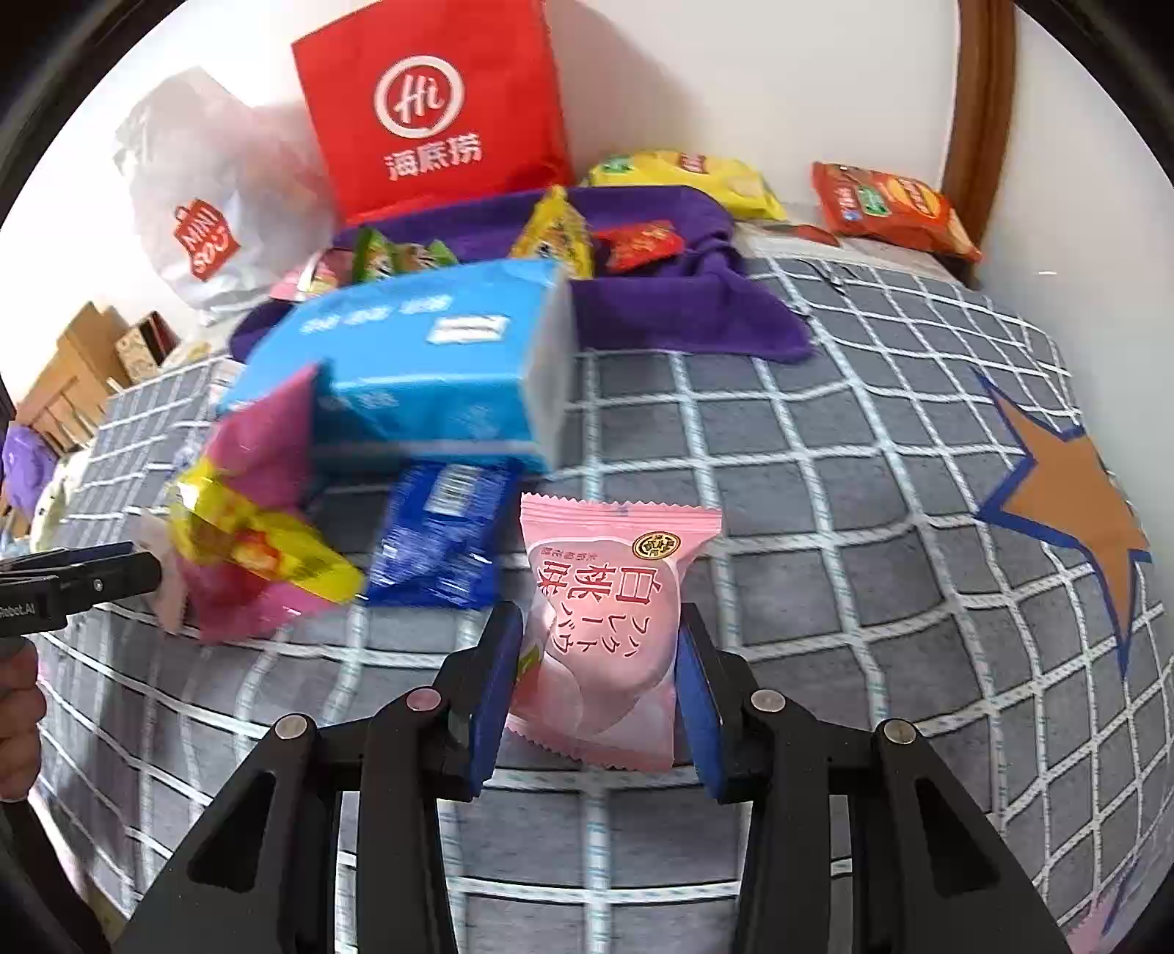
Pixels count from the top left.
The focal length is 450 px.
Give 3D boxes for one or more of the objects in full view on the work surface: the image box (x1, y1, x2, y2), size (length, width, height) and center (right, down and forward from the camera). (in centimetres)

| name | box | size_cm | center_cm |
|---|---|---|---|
| blue snack packet | [361, 462, 517, 609] | [5.5, 4.7, 1.6] | [-5.1, 2.0, 15.5] |

